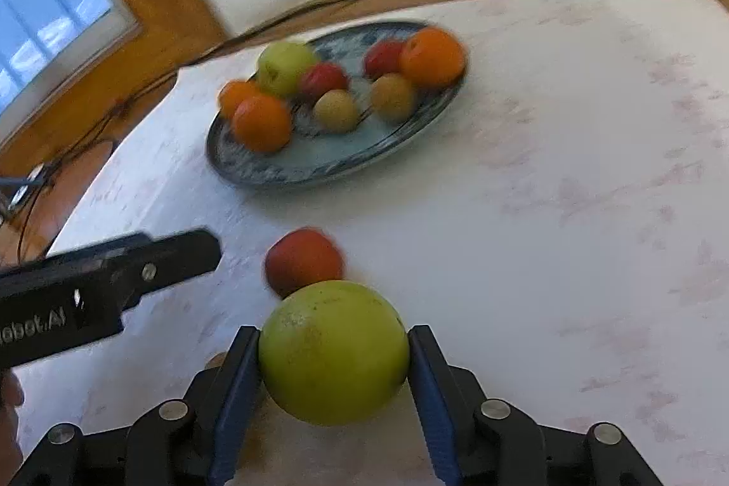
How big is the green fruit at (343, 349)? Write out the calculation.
Real span ≈ 4.2 cm
Edges: (262, 375), (404, 330)
Apparent span = √((404 - 262)² + (375 - 330)²) = 149 px
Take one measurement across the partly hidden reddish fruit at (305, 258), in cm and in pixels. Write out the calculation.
Real span ≈ 3.2 cm
Edges: (264, 272), (337, 248)
Apparent span = √((337 - 264)² + (272 - 248)²) = 77 px
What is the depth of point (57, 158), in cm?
52.6
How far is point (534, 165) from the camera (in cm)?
16.0
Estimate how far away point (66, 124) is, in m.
0.51
